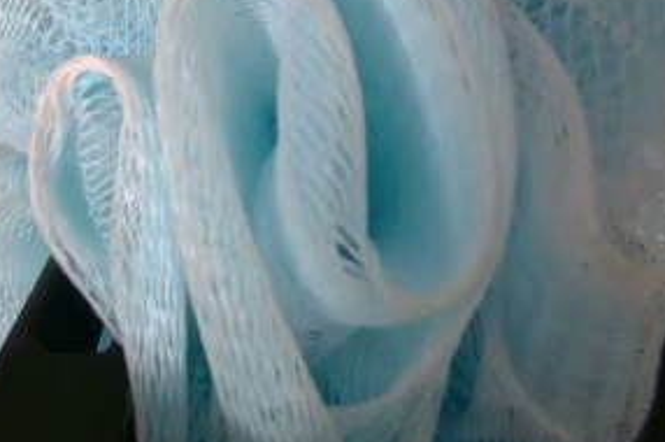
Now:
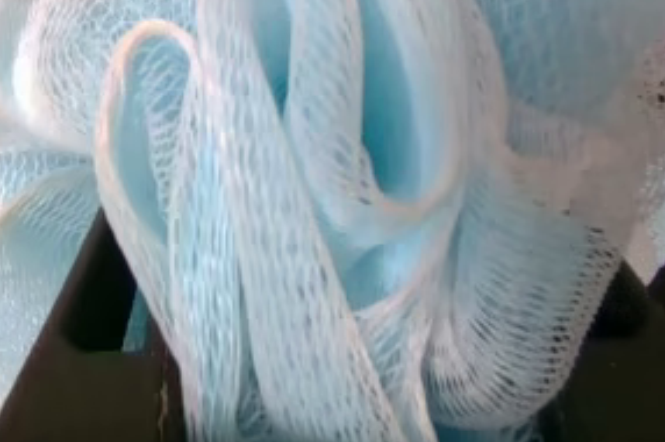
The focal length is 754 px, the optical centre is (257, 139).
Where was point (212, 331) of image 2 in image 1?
moved
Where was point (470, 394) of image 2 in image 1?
moved
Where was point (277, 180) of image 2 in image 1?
moved
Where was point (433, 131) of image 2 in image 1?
moved
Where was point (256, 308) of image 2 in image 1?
moved
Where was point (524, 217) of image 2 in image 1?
moved
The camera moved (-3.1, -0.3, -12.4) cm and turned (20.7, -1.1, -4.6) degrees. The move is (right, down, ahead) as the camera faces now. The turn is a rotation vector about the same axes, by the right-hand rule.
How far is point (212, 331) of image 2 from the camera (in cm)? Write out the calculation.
Match in image 1: it moved, so can't triangulate
Depth ≈ 7.5 cm
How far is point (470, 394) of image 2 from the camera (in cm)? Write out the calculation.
Match in image 1: it moved, so can't triangulate
Depth ≈ 7.5 cm
